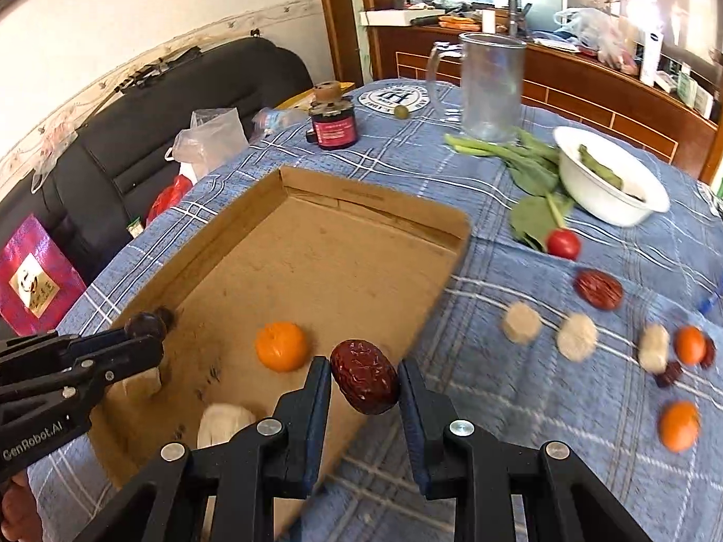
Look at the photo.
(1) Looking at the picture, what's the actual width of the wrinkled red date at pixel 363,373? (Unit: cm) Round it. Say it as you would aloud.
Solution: Two centimetres
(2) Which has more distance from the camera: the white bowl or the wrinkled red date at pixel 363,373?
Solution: The white bowl
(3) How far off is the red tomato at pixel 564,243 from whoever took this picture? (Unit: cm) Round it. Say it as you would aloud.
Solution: Twenty-three centimetres
